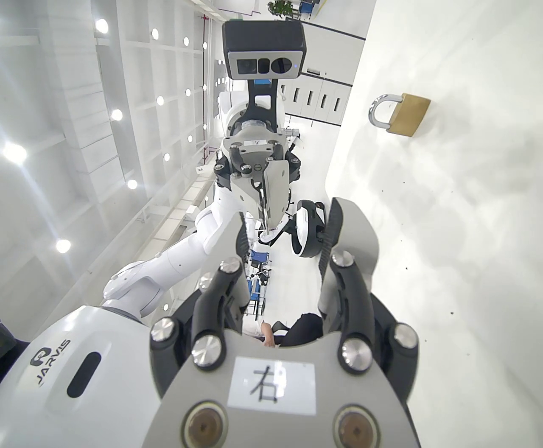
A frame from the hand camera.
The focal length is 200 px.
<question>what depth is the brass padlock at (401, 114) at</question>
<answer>234 mm.</answer>
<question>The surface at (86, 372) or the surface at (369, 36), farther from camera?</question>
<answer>The surface at (369, 36).</answer>
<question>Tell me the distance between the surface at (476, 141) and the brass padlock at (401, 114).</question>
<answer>91 mm.</answer>
